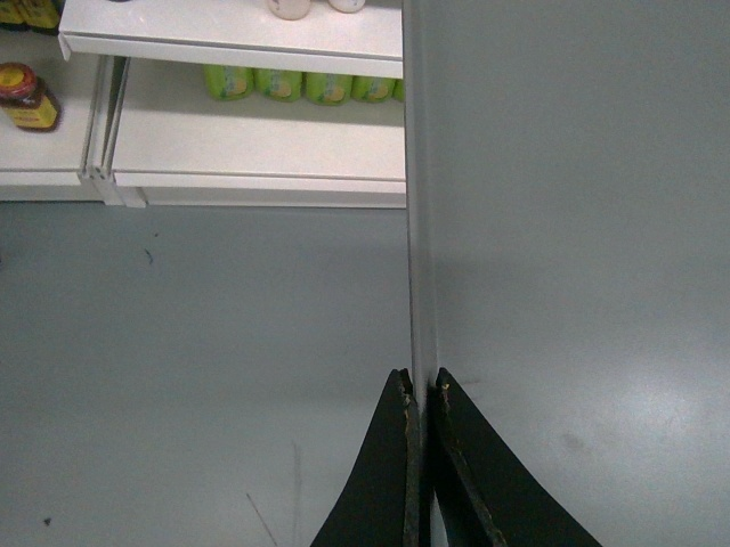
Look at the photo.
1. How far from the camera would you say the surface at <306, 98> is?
1006 mm
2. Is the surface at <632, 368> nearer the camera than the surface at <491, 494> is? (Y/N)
N
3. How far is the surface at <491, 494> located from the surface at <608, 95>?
116 mm
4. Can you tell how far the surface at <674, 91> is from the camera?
136 mm
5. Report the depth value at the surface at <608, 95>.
130 mm
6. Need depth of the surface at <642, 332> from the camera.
117 mm
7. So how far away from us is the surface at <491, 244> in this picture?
115 mm
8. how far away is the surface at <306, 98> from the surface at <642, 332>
1007 mm
